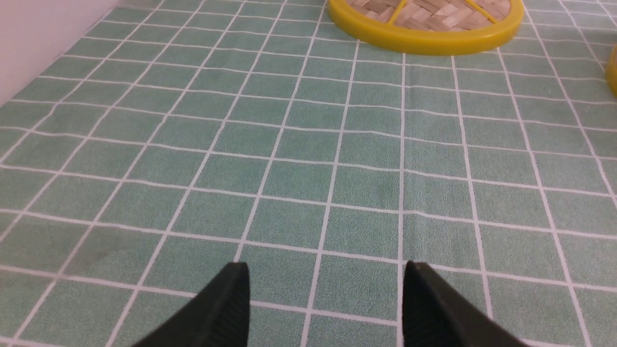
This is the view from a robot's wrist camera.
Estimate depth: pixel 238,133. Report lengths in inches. 13.5in.
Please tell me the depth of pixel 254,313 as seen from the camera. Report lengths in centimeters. 23.0cm.
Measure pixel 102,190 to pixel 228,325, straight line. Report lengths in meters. 0.234m.
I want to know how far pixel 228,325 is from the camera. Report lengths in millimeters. 95mm.
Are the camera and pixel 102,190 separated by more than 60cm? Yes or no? No.
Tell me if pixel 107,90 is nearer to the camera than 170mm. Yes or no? No.
